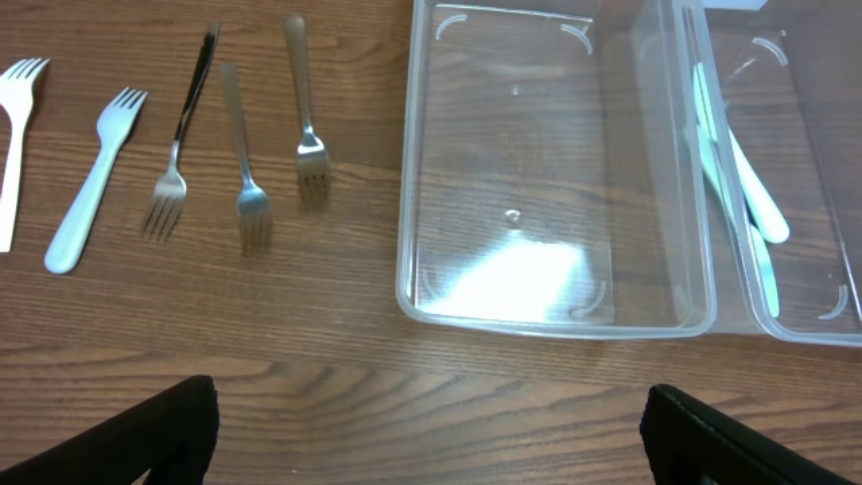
Q1. Is the strip of image to the left of the metal handle at [294, 24] narrower than the strip to its right?
A1. yes

Q2. Swiping the metal fork at [252, 202] toward the gripper: right or left, from the camera's view?
A2. right

Q3. Does the metal fork at [252, 202] lie within pixel columns width / 2 to width?
A3. no

